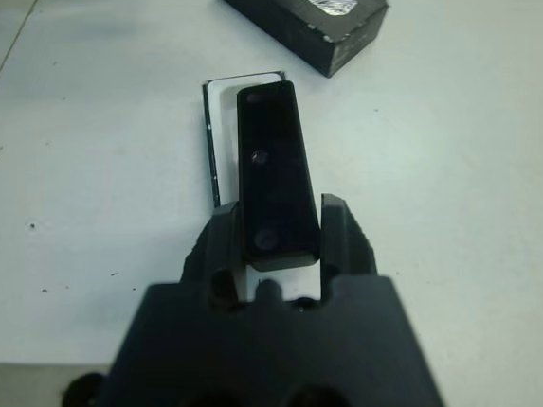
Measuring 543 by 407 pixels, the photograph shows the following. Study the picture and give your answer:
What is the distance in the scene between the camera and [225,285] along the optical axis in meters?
0.08

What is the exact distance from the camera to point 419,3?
22.8 centimetres

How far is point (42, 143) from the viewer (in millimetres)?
185

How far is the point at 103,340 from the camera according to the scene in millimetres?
142

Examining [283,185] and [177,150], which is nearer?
[283,185]

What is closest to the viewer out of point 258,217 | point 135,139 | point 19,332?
point 258,217

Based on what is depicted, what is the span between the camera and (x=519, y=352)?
0.450 feet

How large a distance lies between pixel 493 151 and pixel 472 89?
5.0 cm

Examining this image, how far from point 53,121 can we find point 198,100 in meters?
0.10

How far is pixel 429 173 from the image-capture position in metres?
0.17

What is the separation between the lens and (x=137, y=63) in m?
0.21

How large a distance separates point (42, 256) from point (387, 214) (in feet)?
0.65

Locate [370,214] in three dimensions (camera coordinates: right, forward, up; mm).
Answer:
(58, 165, -7)

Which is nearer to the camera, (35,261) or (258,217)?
(258,217)

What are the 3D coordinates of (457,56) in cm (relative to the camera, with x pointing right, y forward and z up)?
(13.7, 20.8, 10.9)

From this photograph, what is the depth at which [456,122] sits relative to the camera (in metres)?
0.19

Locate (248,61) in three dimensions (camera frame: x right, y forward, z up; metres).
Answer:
(-0.016, 0.208, 0.102)

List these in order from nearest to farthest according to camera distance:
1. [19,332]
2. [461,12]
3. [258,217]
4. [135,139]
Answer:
[258,217]
[19,332]
[135,139]
[461,12]

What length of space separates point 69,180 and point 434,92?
246 mm

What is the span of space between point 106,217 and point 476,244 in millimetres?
215

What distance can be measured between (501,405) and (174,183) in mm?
211

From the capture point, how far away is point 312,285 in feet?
0.48

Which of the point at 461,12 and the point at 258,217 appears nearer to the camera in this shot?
the point at 258,217
